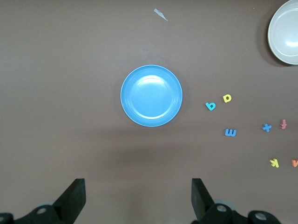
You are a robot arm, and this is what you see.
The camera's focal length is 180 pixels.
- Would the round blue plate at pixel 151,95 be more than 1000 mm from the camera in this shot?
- No
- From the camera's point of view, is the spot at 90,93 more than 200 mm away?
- Yes
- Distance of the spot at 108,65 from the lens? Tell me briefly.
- Looking through the camera, the spot at 108,65 is about 585 mm away.
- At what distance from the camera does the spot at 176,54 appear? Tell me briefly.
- In camera coordinates, the spot at 176,54 has a depth of 583 mm.
